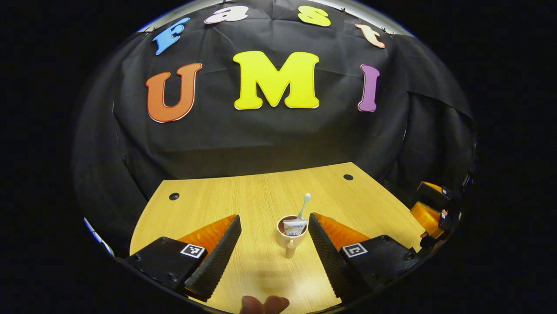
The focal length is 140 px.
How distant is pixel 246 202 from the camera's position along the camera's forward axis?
0.47m

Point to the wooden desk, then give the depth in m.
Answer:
(217, 196), 0.489 m

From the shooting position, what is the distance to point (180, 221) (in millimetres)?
344

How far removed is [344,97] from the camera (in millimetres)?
526

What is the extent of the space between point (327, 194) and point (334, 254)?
18.51 inches

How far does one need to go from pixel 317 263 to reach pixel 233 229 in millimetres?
297

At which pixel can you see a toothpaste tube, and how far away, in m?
[295, 227], 0.240 m

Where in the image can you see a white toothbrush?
(307,196)

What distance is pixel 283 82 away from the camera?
0.47 metres

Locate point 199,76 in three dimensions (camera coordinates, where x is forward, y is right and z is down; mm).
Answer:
(394, -310, -378)

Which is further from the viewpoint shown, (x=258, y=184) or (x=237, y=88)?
(x=258, y=184)

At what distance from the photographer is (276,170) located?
25.86 inches

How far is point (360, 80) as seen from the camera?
1.558 feet

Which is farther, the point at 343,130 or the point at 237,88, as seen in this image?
the point at 343,130

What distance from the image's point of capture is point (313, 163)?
2.240 feet

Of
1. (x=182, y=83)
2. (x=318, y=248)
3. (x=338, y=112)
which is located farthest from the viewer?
(x=338, y=112)

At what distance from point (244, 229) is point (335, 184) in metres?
0.42

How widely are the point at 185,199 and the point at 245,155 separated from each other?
333 mm

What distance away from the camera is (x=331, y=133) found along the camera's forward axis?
614mm

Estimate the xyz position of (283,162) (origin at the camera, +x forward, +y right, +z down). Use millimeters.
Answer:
(642, 29, 12)
